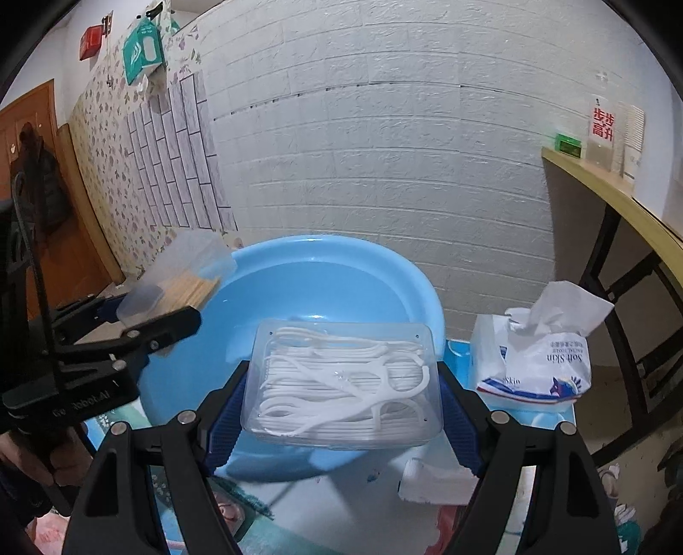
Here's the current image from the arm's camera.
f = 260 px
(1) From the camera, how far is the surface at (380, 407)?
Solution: 91 millimetres from the camera.
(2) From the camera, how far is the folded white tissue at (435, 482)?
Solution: 159 millimetres from the camera.
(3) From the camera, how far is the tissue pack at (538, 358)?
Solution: 183 millimetres from the camera.
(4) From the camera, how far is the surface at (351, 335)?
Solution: 113 millimetres from the camera.
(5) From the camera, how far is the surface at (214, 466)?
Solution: 60 millimetres from the camera.
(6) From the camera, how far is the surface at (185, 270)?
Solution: 156 millimetres from the camera.
